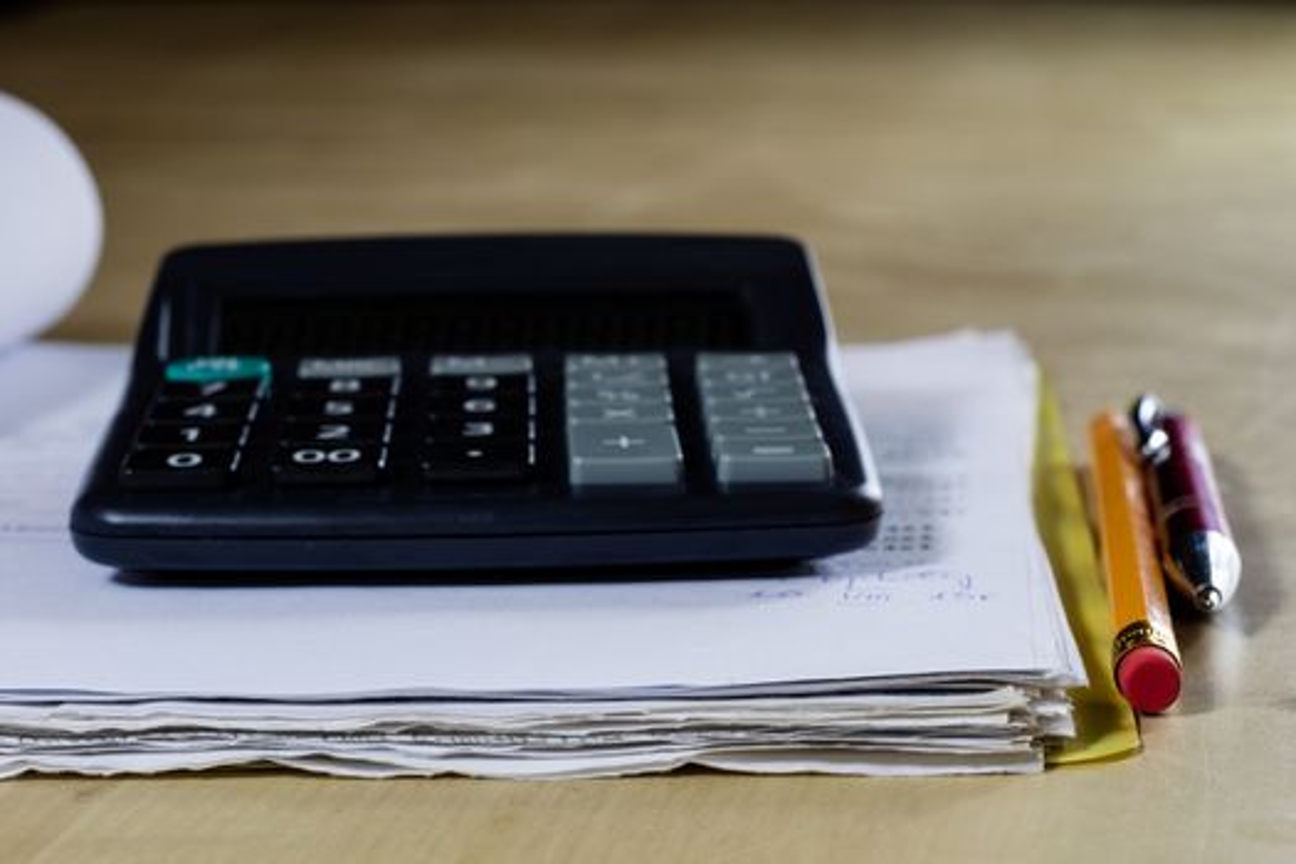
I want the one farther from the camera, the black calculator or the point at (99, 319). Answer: point at (99, 319)
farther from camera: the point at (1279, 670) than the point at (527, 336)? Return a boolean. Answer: False
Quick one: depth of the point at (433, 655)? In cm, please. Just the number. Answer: 43.5
